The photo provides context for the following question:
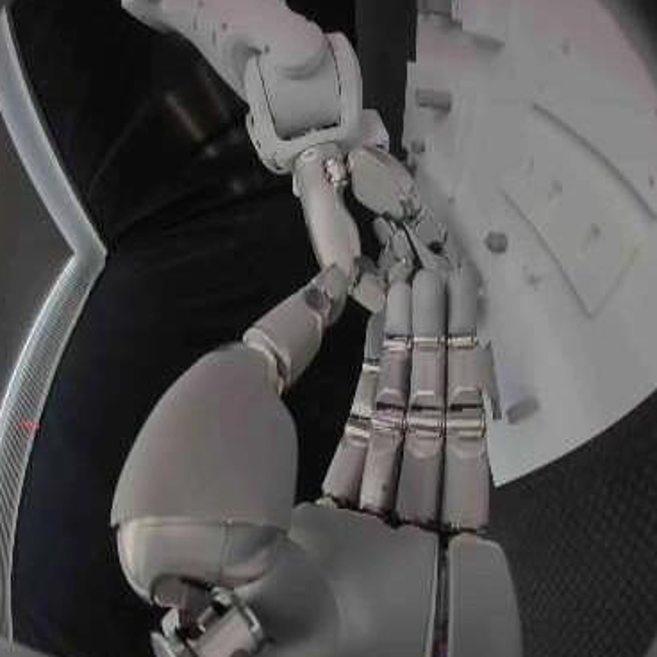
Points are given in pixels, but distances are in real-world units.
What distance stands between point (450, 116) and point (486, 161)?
0.06m

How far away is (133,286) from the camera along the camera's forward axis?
98.8 cm

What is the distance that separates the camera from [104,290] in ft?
3.20

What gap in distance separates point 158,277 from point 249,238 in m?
0.49

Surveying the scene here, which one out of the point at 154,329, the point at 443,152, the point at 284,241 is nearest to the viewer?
the point at 443,152

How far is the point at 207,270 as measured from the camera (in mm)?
1032

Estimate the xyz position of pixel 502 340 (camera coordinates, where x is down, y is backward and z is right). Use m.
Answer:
(0.004, -0.185, 0.154)

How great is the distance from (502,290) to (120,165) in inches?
62.29

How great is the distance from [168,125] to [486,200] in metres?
1.37

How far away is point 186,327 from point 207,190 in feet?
2.42

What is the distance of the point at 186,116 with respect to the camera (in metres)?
0.91

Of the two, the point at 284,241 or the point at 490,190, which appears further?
the point at 284,241

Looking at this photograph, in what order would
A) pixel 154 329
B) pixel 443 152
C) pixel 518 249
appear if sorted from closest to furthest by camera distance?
pixel 518 249, pixel 443 152, pixel 154 329

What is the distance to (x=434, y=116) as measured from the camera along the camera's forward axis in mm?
222

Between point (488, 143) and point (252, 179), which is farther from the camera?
point (252, 179)

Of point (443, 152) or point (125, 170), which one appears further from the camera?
point (125, 170)

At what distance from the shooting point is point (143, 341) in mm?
810

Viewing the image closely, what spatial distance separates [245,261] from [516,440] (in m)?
1.09

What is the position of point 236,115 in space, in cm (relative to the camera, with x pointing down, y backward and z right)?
(-86.6, -100.2, -43.3)

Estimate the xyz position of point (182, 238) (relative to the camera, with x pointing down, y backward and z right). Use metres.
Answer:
(-0.426, -1.189, -0.801)

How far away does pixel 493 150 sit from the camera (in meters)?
0.16

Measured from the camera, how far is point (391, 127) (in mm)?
383

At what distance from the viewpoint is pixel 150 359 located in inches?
29.86
